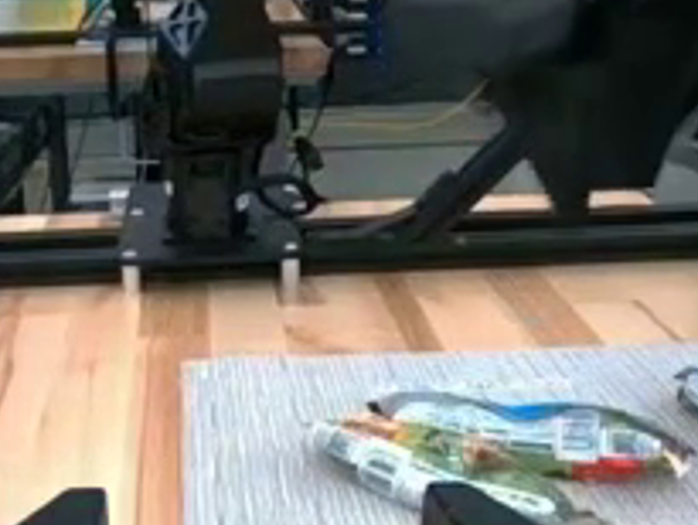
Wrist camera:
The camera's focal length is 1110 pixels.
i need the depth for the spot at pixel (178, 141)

28.4 inches

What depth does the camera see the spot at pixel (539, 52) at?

14.9 inches

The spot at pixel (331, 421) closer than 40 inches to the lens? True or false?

true

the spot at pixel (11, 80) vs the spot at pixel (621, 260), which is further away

the spot at pixel (11, 80)

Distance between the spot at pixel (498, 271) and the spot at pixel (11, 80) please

55.7 inches

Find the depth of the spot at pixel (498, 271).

30.4 inches

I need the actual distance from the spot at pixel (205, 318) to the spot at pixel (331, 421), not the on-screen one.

7.7 inches

